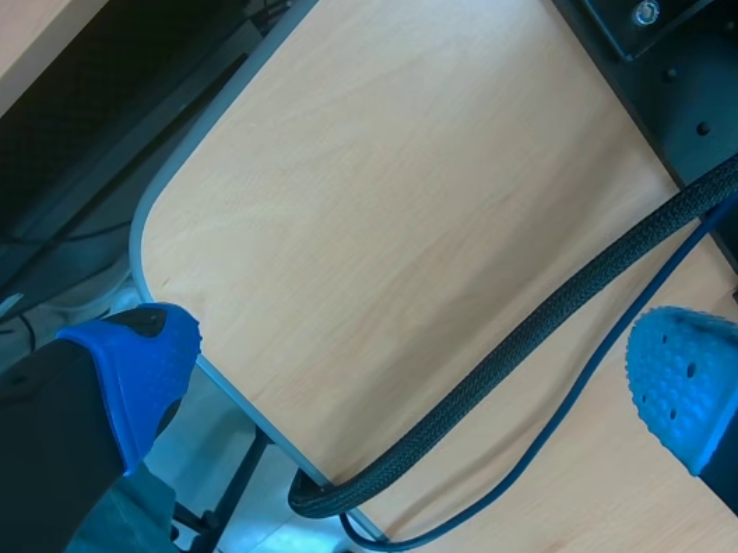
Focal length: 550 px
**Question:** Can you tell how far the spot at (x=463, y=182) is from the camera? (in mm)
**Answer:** 268 millimetres or so.

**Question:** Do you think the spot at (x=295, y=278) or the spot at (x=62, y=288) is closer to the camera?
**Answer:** The closer one is the spot at (x=295, y=278).

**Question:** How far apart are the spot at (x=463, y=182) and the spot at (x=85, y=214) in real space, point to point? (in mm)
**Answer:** Best guess: 384 millimetres.

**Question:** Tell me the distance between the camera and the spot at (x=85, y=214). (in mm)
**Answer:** Depth: 502 millimetres.

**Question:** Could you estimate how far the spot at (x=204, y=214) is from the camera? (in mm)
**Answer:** It's about 267 millimetres away.

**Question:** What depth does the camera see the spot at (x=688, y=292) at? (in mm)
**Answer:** It's 284 millimetres away.

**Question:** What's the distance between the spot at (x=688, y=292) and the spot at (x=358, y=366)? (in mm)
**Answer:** They're about 175 millimetres apart.

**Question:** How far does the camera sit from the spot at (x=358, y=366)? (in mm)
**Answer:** Somewhere near 288 millimetres.

